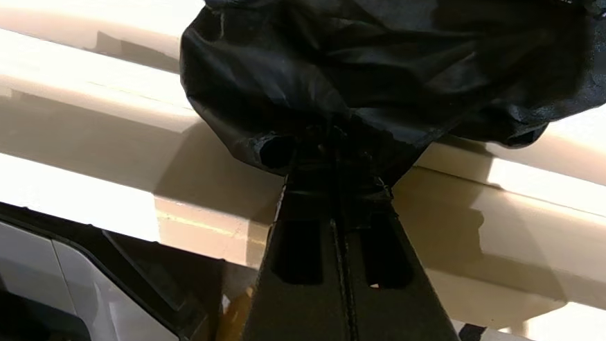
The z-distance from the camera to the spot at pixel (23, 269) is 15.8 inches.
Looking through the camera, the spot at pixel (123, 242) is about 16.3 inches away.
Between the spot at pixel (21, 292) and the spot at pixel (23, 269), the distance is 1.4 inches.
